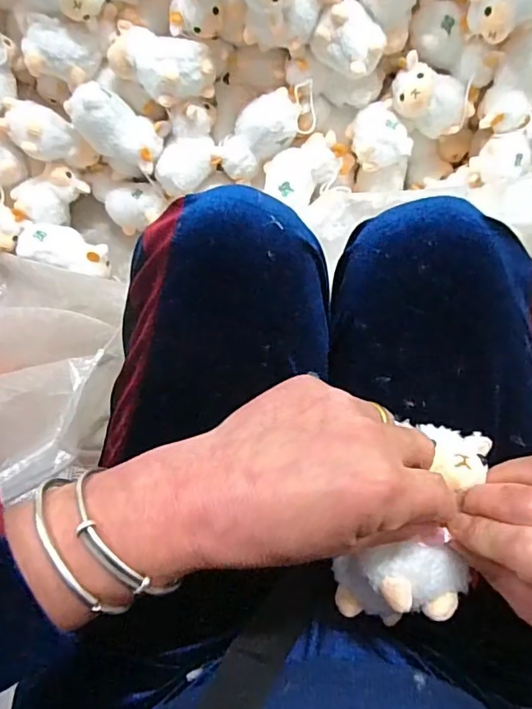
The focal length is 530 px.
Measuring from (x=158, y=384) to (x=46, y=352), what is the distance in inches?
14.15

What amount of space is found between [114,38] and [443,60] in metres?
0.400

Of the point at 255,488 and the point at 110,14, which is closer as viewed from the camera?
the point at 255,488

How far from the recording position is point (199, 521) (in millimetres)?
217

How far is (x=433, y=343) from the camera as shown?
0.313 meters

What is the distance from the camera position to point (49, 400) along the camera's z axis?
56.3 cm

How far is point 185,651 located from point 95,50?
26.03 inches

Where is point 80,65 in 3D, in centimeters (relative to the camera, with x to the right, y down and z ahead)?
(-22.7, -35.4, 64.7)

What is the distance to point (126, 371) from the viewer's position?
33.9 cm

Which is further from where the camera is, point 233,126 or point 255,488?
point 233,126

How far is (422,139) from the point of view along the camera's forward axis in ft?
2.307

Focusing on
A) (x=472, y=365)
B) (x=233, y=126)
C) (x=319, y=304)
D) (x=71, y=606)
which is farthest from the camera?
(x=233, y=126)

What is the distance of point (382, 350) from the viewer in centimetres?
32.8

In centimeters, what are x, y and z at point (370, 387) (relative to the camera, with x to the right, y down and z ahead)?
(6.6, 2.1, 33.4)

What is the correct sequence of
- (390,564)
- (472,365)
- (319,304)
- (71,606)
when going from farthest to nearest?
(319,304), (472,365), (390,564), (71,606)

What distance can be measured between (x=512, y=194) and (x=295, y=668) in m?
0.467

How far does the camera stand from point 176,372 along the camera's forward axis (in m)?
0.309

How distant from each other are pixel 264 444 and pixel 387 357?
12.8 cm

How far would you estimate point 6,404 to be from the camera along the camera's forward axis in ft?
1.682

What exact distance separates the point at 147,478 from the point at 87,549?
3.6 cm

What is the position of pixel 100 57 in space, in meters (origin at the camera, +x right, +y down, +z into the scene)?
(-0.205, -0.368, 0.657)

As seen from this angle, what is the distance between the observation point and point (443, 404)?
0.311 meters
